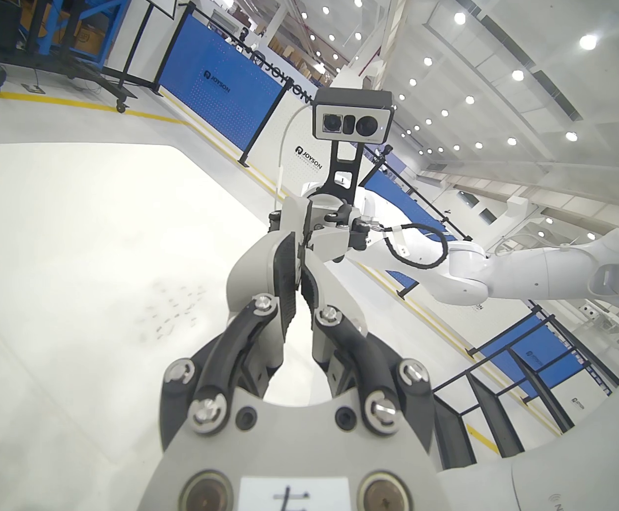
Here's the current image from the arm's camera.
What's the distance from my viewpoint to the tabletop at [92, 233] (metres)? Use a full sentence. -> Relative to the camera, the tabletop at [92, 233] sits at a depth of 0.29 m.
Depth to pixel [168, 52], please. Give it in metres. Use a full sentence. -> The photo places pixel [168, 52] at a depth of 2.73 m.
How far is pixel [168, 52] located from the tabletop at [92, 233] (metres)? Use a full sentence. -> Between pixel [168, 52] and the tabletop at [92, 233], the distance is 3.81 m.
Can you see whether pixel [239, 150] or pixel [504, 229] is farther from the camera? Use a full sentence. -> Of pixel [239, 150] and pixel [504, 229], the one sitting further away is pixel [504, 229].
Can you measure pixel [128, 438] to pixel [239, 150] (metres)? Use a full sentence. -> A straight line from pixel [128, 438] to pixel [239, 150] would be 3.48 m long.
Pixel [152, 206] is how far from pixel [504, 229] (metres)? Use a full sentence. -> Pixel [152, 206] lies at a distance from pixel [504, 229] of about 6.84 m.
